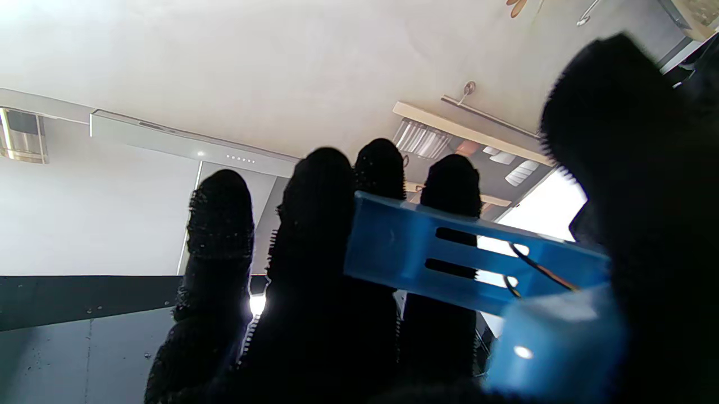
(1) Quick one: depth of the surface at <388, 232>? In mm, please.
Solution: 100 millimeters
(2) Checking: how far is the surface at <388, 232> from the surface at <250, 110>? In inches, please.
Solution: 23 inches
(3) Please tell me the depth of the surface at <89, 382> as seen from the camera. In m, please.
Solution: 1.62 meters
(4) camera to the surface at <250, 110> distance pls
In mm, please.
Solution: 616 millimeters
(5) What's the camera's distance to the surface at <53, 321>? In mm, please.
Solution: 1741 millimeters
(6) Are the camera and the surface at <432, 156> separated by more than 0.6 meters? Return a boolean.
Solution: true
